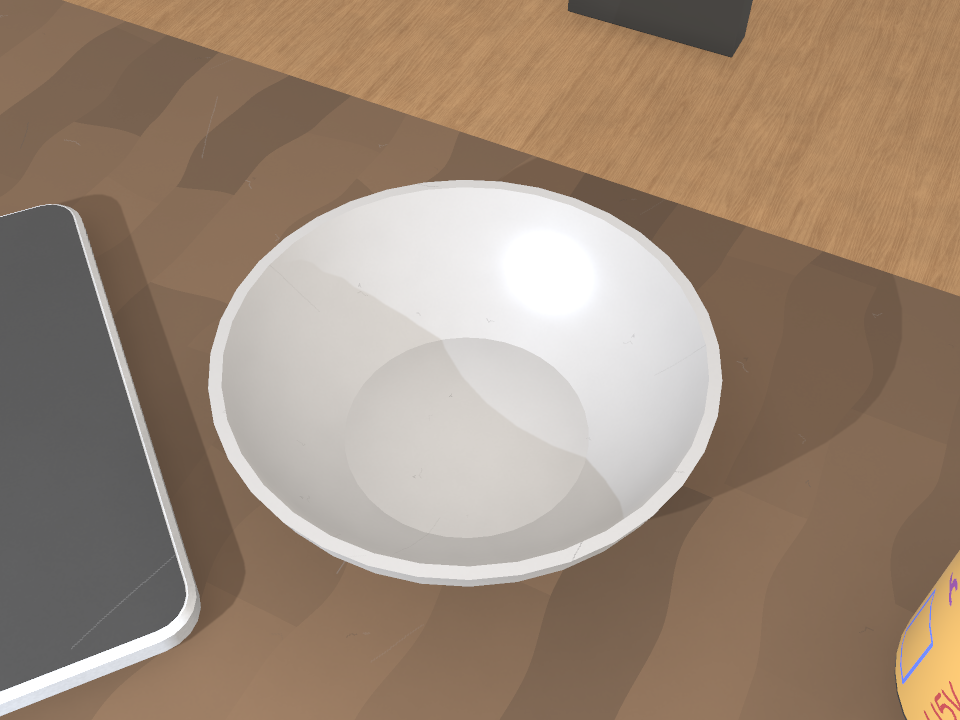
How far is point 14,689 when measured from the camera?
0.747 feet

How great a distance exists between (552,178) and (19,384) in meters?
0.17

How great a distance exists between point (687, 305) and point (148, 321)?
0.497ft

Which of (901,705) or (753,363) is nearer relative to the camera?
(901,705)

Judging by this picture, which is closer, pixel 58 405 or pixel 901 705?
pixel 901 705

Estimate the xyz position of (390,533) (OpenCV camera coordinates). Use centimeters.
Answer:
(-2.1, 4.1, 25.2)

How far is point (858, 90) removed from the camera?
5.809 ft

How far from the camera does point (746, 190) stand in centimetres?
161.5

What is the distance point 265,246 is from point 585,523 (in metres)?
0.14

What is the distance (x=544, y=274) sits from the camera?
0.29 metres

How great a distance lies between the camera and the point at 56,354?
28.6 centimetres

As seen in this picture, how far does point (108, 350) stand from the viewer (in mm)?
286

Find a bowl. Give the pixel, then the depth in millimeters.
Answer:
(465, 381), 285 millimeters

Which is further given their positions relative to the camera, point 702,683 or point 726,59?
point 726,59

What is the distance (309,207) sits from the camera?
33.4cm

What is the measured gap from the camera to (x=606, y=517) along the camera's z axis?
244 millimetres

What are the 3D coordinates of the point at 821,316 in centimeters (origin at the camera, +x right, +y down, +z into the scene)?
(9.8, -1.2, 30.6)

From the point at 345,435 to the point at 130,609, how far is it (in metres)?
0.07
